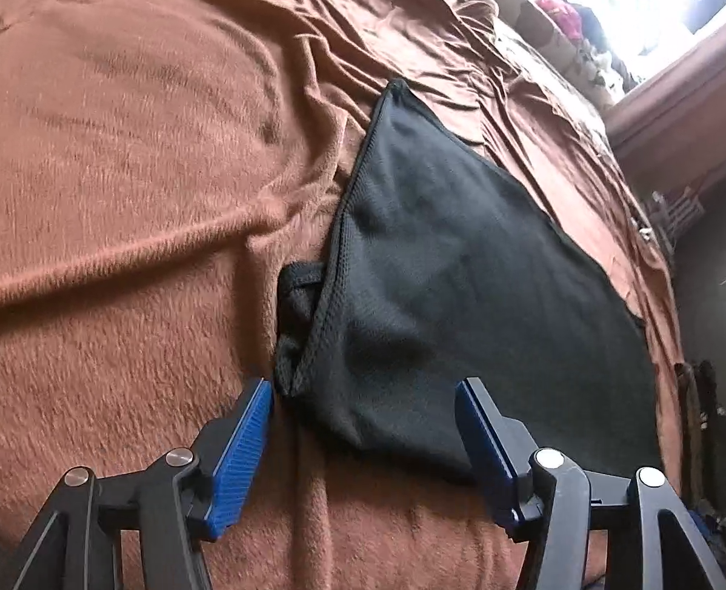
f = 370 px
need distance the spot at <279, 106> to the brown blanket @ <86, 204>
Between the spot at <279, 106> and the brown blanket @ <86, 204>, the distance is 13.3 centimeters.

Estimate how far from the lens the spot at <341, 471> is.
The range from the camera to the spot at <341, 471> is 13.2 centimeters.

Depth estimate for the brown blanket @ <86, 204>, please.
The distance between the camera and the brown blanket @ <86, 204> comes out to 11.4 centimeters.

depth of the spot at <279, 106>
The photo places the spot at <279, 106> at a depth of 20.3 centimeters.

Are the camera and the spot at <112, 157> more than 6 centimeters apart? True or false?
true

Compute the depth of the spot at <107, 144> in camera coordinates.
Seen from the camera, the spot at <107, 144> lies at a depth of 12.9 centimeters.

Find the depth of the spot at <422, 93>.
The camera is separated from the spot at <422, 93> by 35.2 centimeters.

